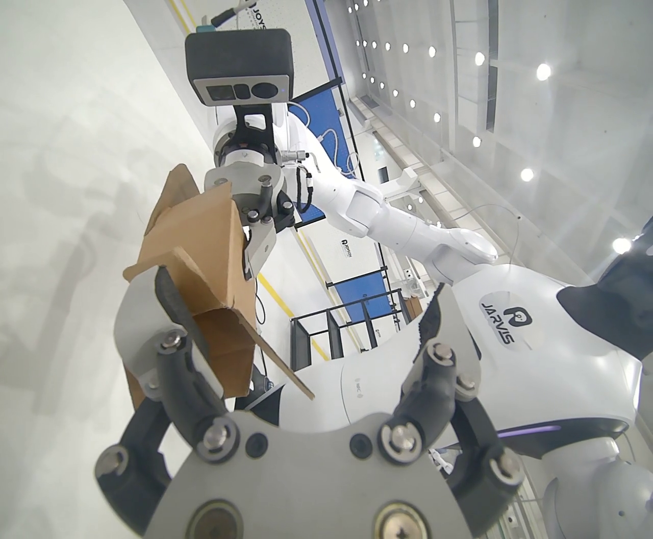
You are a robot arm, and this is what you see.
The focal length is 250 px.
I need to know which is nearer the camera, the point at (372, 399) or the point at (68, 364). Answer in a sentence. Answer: The point at (68, 364) sits closer.
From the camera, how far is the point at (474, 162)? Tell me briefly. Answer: Close to 449.2 centimetres.
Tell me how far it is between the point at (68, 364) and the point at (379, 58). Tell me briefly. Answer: ~767.8 centimetres
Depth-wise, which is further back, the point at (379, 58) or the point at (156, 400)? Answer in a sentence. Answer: That would be the point at (379, 58).
